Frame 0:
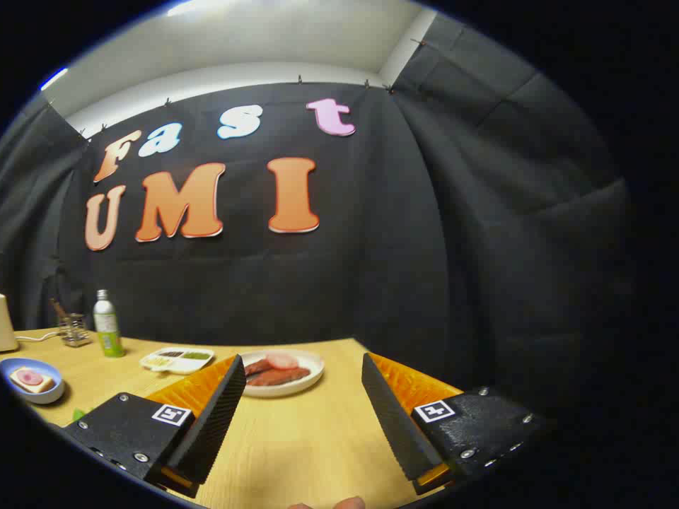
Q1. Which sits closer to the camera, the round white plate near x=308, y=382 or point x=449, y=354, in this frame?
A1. The round white plate near x=308, y=382.

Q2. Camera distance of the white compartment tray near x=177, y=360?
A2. 37.0 centimeters.

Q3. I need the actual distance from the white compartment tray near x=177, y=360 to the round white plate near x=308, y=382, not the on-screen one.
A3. 31.2 centimeters.

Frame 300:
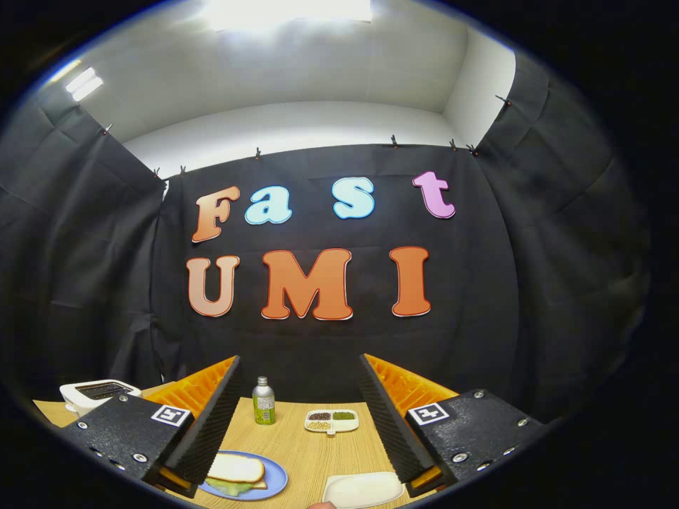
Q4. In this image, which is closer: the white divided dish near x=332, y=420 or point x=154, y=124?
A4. The white divided dish near x=332, y=420.

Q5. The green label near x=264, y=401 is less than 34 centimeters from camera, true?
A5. No.

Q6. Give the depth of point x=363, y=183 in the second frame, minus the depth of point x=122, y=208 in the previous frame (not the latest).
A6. 42.1 centimeters.

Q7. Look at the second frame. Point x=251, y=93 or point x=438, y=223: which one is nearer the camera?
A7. Point x=438, y=223.

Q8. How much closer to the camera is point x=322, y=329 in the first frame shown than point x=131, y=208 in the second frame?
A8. 18.4 centimeters.

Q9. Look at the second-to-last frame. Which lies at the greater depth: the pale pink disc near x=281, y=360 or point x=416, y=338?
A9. Point x=416, y=338.

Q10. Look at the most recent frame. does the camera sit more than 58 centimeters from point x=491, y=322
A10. Yes.

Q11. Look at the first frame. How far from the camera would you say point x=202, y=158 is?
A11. 72.7 centimeters.

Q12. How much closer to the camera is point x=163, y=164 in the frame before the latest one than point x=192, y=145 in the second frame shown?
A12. 94.8 centimeters.

